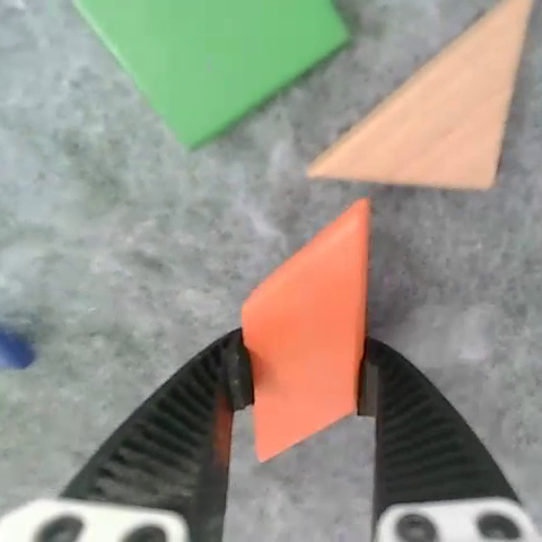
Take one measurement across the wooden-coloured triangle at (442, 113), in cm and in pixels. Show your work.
Actual size ≈ 2.7 cm
Edges: (411, 77), (496, 175)
Size in the image = √((496 - 411)² + (175 - 77)²) = 130 px
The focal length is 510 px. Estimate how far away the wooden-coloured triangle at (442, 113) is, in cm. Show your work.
Depth = focal length × actual size / size in the image = 510 × 2.7 / 130 = 10.6 cm
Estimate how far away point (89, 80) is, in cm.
10.7
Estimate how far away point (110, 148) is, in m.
0.113
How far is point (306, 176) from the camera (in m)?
0.113
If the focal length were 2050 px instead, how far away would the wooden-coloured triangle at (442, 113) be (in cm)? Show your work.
Depth = focal length × actual size / size in the image = 2050 × 2.7 / 130 = 42.6 cm
